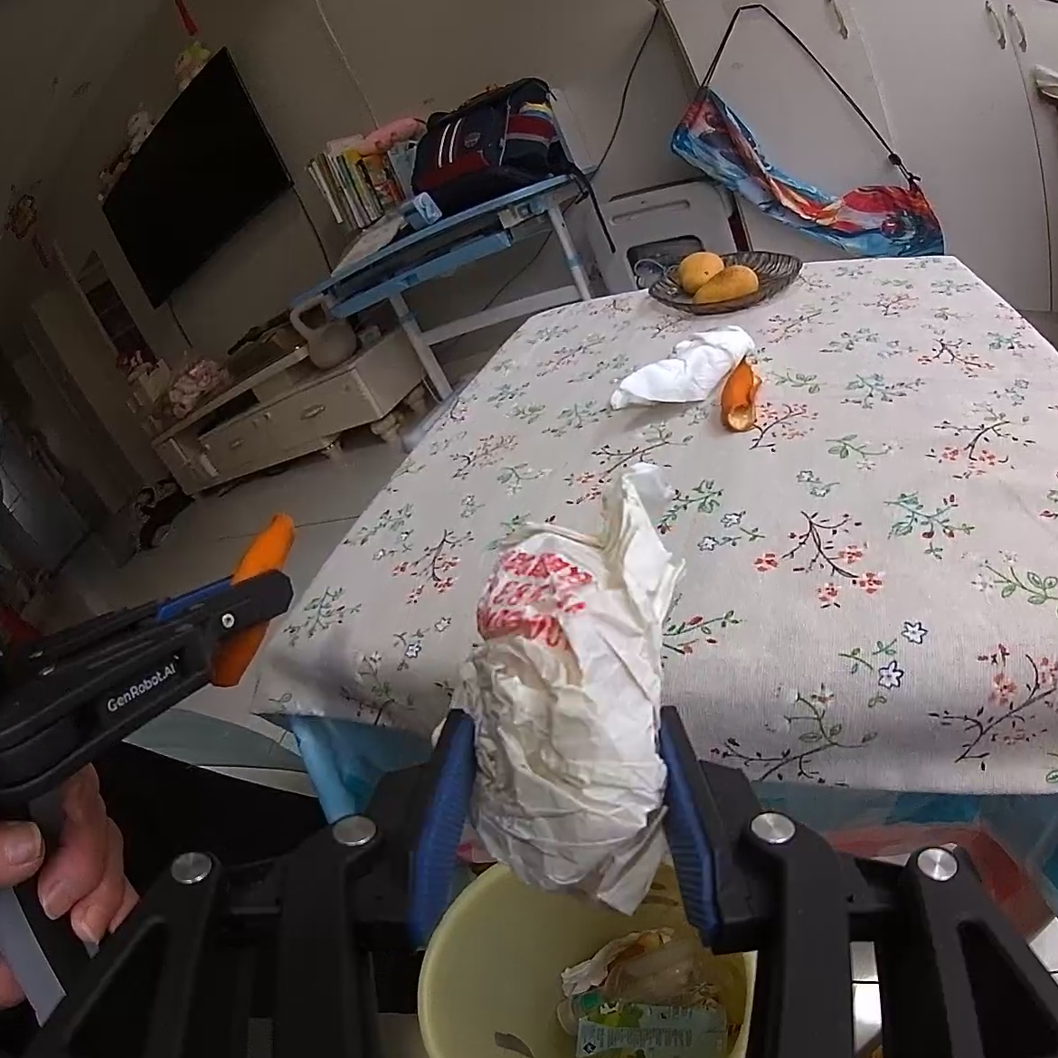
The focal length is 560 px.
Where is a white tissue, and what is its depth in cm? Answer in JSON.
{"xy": [561, 686], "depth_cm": 10.0}
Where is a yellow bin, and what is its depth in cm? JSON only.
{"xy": [500, 948], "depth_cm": 35.9}
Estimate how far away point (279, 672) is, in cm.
29.7
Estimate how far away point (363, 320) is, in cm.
163.5
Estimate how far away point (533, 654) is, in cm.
10.4
